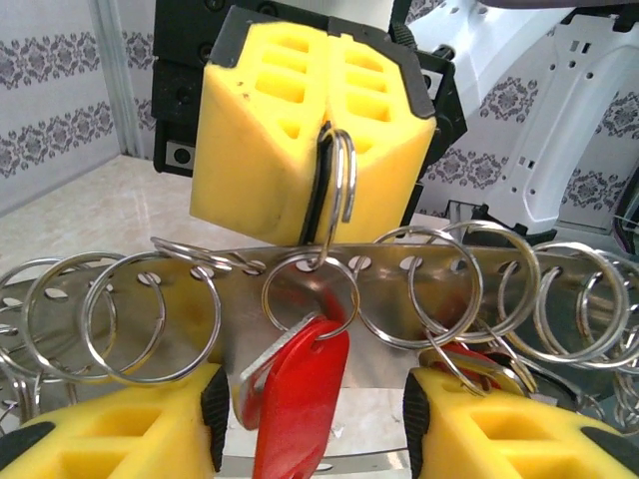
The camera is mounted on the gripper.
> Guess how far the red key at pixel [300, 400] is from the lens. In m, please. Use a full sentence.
From the lens, the red key at pixel [300, 400] is about 0.081 meters away.
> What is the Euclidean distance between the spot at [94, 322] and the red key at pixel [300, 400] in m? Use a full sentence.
A straight line from the spot at [94, 322] to the red key at pixel [300, 400] would be 0.046 meters long.
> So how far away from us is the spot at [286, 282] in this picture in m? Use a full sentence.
The camera is separated from the spot at [286, 282] by 0.076 meters.
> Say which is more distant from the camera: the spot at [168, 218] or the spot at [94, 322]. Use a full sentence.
Given the spot at [168, 218] and the spot at [94, 322], the farther one from the lens is the spot at [168, 218].
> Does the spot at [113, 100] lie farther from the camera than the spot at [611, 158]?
Yes.
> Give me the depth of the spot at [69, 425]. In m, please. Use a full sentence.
The distance between the camera and the spot at [69, 425] comes out to 0.064 meters.
